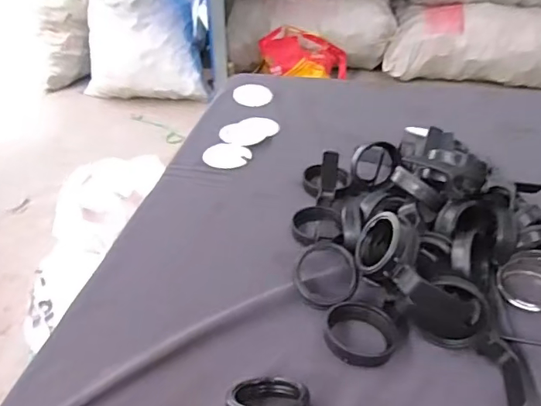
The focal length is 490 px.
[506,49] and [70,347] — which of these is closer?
[70,347]

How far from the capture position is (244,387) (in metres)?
0.430

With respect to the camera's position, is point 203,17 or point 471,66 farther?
point 203,17

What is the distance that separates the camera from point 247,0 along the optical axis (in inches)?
97.15

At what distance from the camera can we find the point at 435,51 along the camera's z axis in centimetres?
218.0

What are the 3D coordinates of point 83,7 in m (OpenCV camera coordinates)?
(-0.833, -0.872, 2.177)

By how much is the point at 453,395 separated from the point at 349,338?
0.345 ft

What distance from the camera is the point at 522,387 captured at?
442mm

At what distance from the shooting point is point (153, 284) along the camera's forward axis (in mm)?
575

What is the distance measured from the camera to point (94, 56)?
2182mm

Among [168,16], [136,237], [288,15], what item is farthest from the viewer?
[288,15]

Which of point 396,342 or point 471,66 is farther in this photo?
point 471,66

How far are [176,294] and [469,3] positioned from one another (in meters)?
2.232

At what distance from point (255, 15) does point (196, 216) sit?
1.973 m

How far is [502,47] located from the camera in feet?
6.672

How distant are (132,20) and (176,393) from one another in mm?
1859

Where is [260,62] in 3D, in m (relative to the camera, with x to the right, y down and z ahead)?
(-0.049, -0.680, 2.383)

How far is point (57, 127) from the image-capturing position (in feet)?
6.213

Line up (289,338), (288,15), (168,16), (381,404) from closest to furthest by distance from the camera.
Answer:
(381,404)
(289,338)
(168,16)
(288,15)

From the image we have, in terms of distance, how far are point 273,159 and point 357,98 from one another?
0.784 feet

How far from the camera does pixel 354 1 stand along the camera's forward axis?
2240 millimetres

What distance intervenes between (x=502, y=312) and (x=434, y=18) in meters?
1.943

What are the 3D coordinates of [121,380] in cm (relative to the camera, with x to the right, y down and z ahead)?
(-14.0, 16.6, 45.7)
